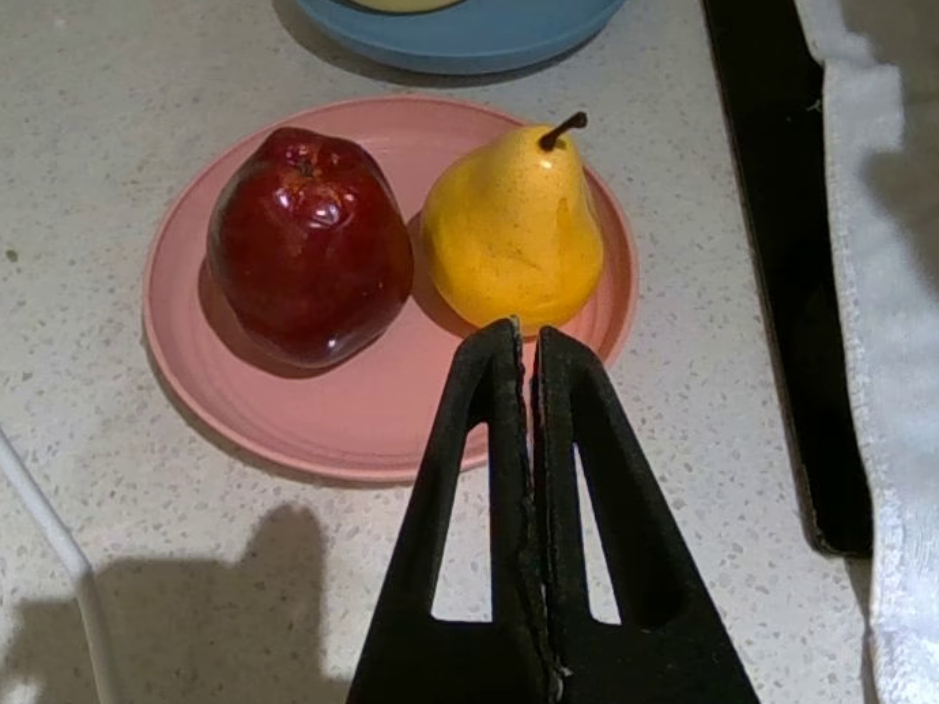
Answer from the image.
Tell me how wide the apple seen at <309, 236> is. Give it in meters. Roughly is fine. Roughly 0.07 meters.
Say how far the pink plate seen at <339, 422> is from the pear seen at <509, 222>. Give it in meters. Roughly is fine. Around 0.10 meters.
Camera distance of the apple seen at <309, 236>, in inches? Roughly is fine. 12 inches from the camera.
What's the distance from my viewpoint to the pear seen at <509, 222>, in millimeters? It's roughly 320 millimeters from the lens.
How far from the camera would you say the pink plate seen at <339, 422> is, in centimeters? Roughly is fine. That's 35 centimeters.
